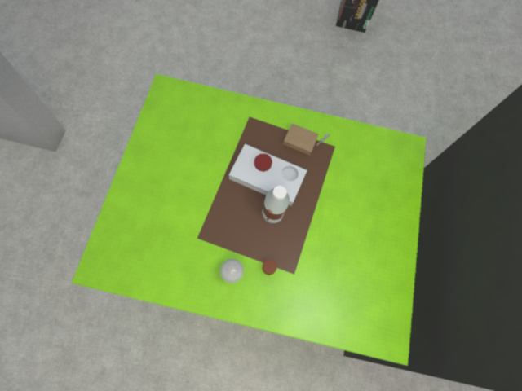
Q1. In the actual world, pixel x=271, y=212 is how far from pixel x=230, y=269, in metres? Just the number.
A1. 0.164

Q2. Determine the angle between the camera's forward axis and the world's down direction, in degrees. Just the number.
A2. 20

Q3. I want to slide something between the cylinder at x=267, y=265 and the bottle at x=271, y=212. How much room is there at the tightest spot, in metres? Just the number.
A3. 0.098

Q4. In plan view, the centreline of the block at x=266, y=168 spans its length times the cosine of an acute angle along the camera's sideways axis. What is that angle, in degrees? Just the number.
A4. 24

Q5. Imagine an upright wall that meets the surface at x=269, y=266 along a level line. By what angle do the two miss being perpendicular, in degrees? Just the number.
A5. 0

